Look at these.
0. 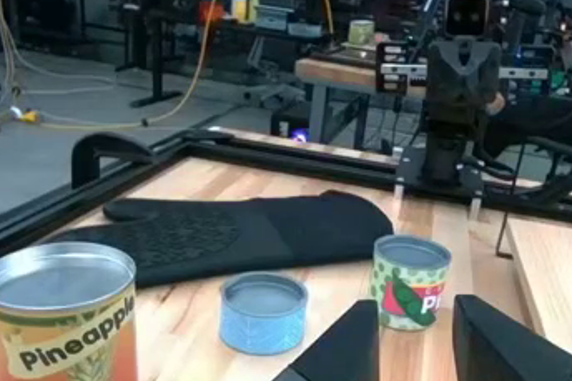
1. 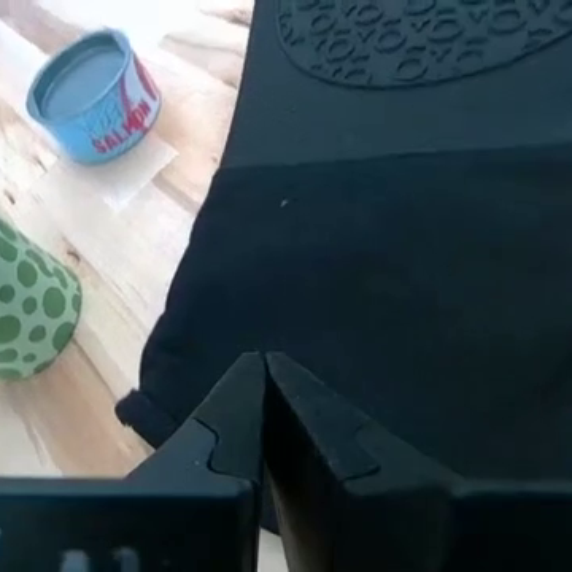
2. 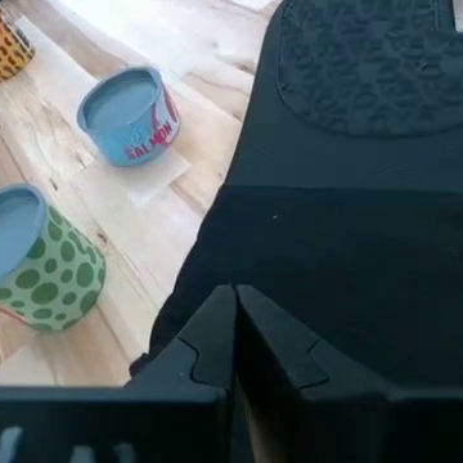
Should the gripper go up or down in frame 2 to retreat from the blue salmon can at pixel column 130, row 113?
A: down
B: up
A

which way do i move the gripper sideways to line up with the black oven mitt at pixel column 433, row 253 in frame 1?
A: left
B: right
B

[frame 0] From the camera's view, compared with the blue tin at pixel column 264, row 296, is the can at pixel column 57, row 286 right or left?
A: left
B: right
A

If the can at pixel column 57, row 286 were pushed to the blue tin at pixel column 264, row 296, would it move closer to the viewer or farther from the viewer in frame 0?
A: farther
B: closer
A

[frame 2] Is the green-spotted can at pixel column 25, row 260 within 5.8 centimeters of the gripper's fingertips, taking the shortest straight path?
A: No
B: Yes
A

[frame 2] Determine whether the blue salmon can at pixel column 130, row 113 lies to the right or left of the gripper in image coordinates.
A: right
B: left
B

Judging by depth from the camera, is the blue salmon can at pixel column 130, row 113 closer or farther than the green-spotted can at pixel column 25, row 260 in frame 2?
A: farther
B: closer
A

